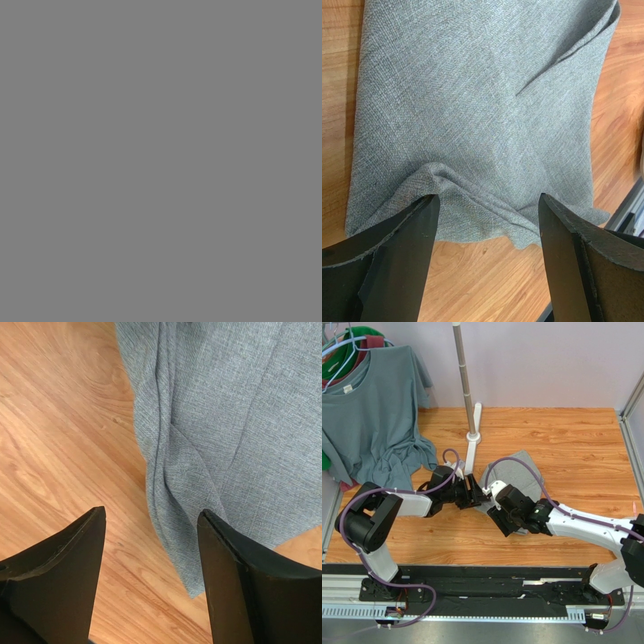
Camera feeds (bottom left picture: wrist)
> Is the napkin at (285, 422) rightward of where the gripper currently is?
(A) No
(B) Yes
(B) Yes
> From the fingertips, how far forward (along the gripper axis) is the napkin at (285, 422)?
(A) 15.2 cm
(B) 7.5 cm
(B) 7.5 cm
